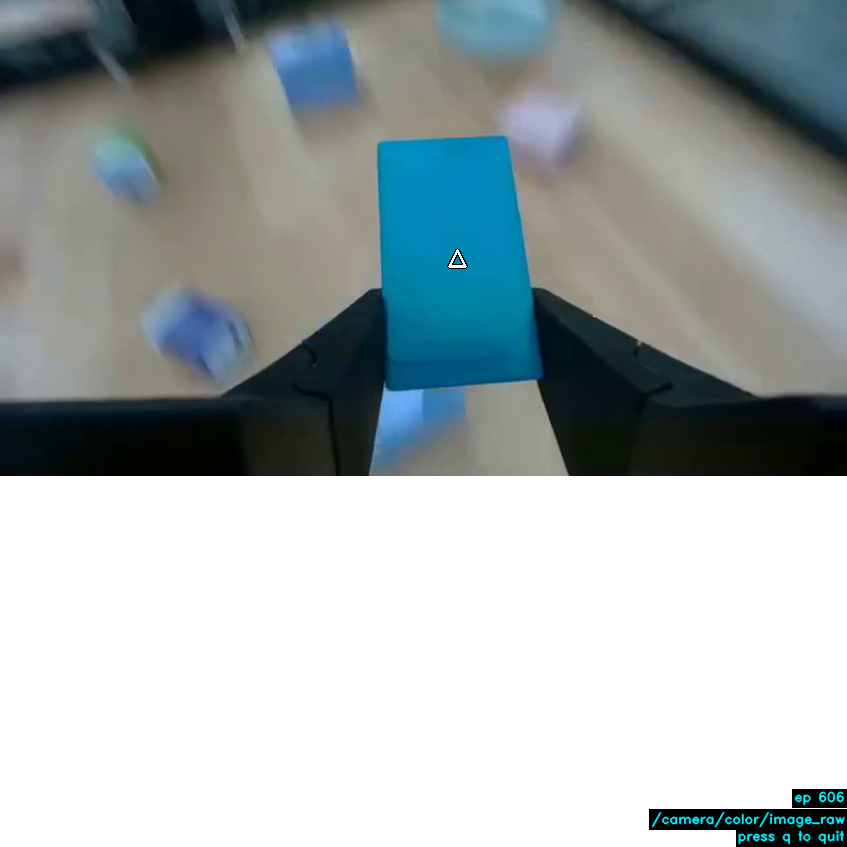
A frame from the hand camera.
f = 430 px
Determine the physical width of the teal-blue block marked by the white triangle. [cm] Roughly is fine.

~3 centimeters

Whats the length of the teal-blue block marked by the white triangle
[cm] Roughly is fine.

~6 centimeters

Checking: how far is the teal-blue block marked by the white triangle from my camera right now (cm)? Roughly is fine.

~10 centimeters

